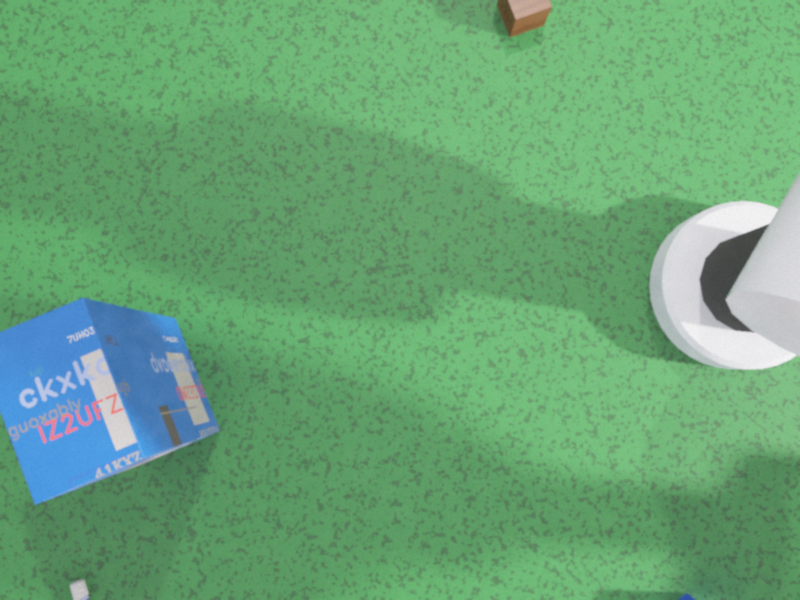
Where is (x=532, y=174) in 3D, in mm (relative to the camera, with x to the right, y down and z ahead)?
(109, -103, 583)

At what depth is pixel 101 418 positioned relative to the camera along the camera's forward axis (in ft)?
1.29

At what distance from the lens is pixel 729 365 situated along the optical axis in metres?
0.54

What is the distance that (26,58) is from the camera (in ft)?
1.94

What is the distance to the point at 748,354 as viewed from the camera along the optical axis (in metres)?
0.53

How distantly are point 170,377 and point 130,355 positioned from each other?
0.203ft

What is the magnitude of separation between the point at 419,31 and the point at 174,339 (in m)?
0.32

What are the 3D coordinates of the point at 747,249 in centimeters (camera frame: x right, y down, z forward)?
(23.2, -3.4, 47.3)

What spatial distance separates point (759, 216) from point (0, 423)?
2.017ft

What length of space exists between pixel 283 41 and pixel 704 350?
1.374ft

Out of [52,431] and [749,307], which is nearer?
[52,431]

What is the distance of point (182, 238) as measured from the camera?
576 millimetres

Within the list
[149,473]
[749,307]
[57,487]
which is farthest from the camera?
[149,473]

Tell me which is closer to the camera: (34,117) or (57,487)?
(57,487)

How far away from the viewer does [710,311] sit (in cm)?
53.7

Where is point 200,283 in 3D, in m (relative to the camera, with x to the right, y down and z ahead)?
(-0.161, -0.013, 0.573)

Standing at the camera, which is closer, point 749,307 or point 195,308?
point 749,307

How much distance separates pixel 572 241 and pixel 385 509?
10.31 inches

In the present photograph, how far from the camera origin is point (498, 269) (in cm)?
57.5

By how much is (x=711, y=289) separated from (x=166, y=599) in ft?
1.56

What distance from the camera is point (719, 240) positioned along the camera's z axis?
21.37 inches

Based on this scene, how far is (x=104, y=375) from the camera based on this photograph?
1.300 feet

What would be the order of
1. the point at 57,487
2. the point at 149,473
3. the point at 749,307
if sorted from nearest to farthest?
the point at 57,487, the point at 749,307, the point at 149,473
